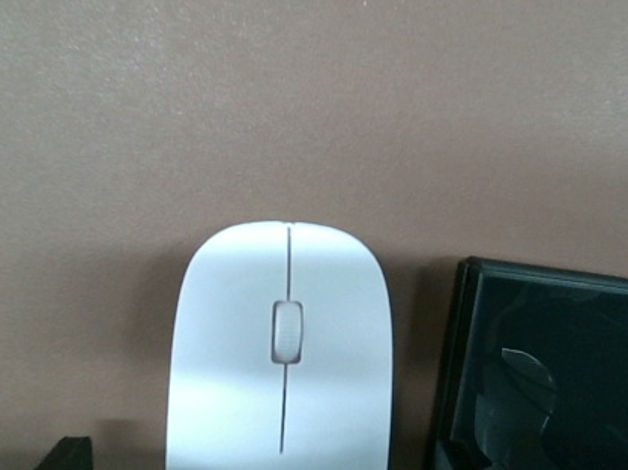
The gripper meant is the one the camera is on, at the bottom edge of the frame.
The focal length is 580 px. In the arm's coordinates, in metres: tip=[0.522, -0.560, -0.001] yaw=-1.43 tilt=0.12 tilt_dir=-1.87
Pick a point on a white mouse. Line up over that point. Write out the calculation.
White mouse: pixel (280, 401)
Where the gripper would land: (265, 453)
Gap right in the image ~ 0.004 m
Gap up in the image ~ 0.021 m
Image right, in the arm's axes = (cos(yaw), sin(yaw)) = (cos(-1.43), sin(-1.43)) = (0.140, -0.990)
Image up, in the arm's axes = (-sin(yaw), cos(yaw)) = (0.990, 0.140)
Move = gap right * image right + gap up * image up = 0.004 * (0.140, -0.990) + 0.021 * (0.990, 0.140) = (0.021, -0.001) m
Target = tip + move = (0.522, -0.560) + (0.021, -0.001) = (0.543, -0.561) m
Length of the move = sqrt(0.021**2 + (-0.001)**2) = 0.021 m
Lined up already (within 0.02 m)? 0.021 >= 0.02, so no
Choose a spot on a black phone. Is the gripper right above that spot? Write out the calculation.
Black phone: pixel (576, 392)
Where the gripper would land: (265, 453)
Gap right in the image ~ 0.086 m
Gap up in the image ~ 0.017 m
Image right, in the arm's axes = (cos(yaw), sin(yaw)) = (cos(-1.43), sin(-1.43)) = (0.140, -0.990)
Image up, in the arm's axes = (-sin(yaw), cos(yaw)) = (0.990, 0.140)
Move = gap right * image right + gap up * image up = 0.086 * (0.140, -0.990) + 0.017 * (0.990, 0.140) = (0.029, -0.083) m
Target = tip + move = (0.522, -0.560) + (0.029, -0.083) = (0.551, -0.643) m
Length of the move = sqrt(0.029**2 + (-0.083)**2) = 0.088 m
Lined up (within 0.02 m)? 0.088 >= 0.02, so no
